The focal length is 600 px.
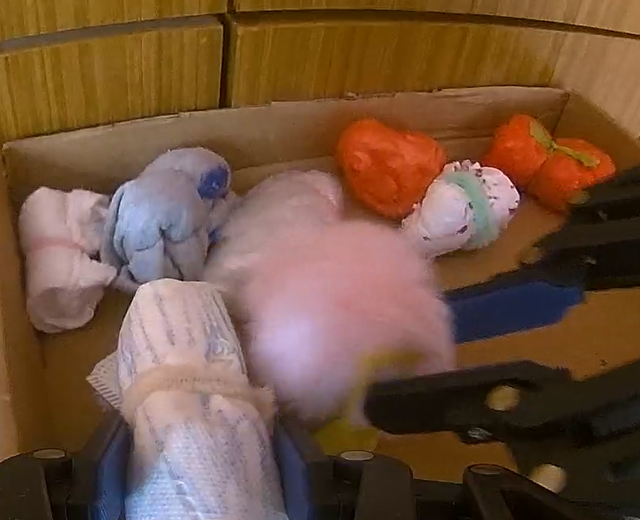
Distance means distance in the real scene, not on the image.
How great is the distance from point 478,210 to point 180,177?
13.2cm

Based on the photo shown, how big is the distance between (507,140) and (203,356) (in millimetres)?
233

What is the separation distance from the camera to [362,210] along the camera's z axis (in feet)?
0.946

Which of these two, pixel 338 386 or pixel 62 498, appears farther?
pixel 338 386

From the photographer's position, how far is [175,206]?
213 millimetres

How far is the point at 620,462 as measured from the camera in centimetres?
9.8

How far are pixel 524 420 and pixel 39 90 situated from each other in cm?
21.0

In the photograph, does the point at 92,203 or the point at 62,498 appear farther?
the point at 92,203

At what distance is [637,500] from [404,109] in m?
0.244

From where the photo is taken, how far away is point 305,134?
11.29 inches

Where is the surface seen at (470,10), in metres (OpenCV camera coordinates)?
(0.081, -0.126, 0.280)

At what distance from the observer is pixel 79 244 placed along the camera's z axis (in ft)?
0.703

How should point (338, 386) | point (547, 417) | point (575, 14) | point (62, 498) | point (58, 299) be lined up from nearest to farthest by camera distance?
point (62, 498), point (547, 417), point (338, 386), point (58, 299), point (575, 14)

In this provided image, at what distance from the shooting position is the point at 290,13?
24.6 cm

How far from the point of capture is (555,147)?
0.311 meters

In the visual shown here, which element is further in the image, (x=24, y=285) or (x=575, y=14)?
(x=575, y=14)

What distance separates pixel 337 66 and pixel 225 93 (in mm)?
55

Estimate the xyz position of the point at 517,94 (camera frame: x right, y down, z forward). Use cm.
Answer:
(12.0, -9.6, 33.2)

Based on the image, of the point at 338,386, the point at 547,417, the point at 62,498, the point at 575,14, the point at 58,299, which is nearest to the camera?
the point at 62,498

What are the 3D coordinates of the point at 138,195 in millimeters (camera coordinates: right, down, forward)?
(-66, -24, 211)

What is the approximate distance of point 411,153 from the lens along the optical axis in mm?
276

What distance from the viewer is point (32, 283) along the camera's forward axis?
20.0 cm

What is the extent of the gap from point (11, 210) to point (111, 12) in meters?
0.091
